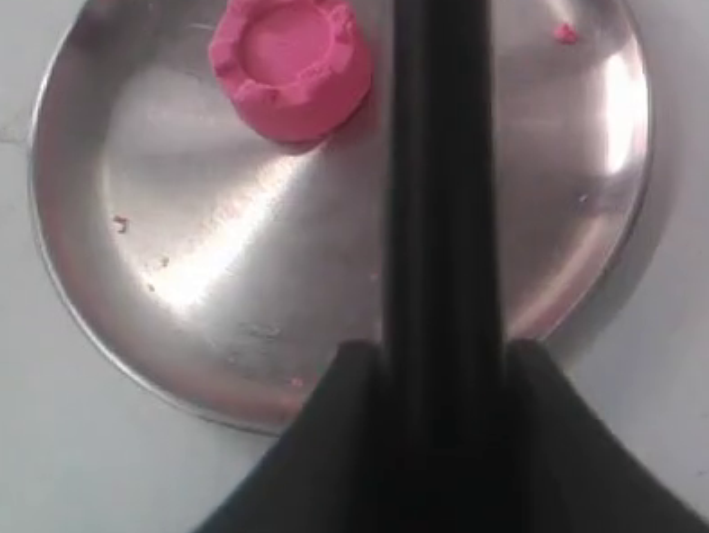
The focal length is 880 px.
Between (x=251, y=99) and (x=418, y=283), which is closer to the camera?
(x=418, y=283)

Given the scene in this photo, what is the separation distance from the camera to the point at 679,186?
14.11 inches

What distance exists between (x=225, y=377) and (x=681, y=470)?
176 millimetres

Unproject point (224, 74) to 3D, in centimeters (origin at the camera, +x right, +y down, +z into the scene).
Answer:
(-5.4, -7.9, 36.9)

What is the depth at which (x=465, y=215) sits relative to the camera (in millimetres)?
109

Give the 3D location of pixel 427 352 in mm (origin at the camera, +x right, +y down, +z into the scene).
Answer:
(9, 10, 106)

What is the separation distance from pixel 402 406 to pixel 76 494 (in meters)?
0.299

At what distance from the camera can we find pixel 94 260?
1.266 ft

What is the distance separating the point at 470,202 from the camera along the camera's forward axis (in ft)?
0.358

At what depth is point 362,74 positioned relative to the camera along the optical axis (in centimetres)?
37.5

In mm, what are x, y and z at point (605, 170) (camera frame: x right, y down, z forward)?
(105, -40, 362)

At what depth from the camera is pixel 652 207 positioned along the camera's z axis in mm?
358

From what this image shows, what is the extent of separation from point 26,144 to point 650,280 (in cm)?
29.2

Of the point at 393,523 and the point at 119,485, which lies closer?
the point at 393,523

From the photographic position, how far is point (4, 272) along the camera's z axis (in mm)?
414

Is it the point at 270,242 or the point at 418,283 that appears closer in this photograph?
the point at 418,283

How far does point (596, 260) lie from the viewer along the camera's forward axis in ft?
1.150

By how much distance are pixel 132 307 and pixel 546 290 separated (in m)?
0.168

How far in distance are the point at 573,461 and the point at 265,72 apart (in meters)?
0.305

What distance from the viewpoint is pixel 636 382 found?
337 millimetres

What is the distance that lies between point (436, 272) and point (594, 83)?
0.292 metres
